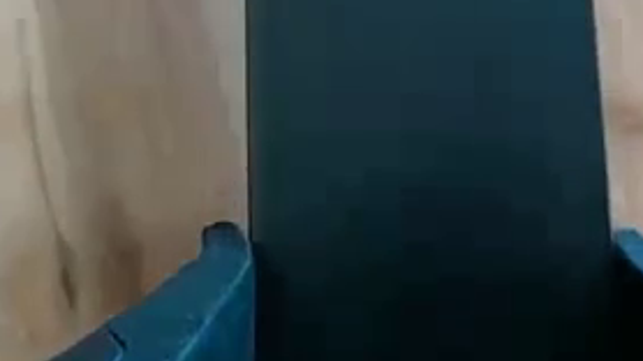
**Question:** I'd like the distance from the camera to the spot at pixel (107, 140).
**Answer:** about 5.3 inches

**Question:** what depth is the spot at pixel (86, 345) at
**Answer:** about 2.8 inches

**Question:** Would the spot at pixel (403, 91) be farther from the viewpoint than the spot at pixel (126, 100)? (yes/no)
**Answer:** no

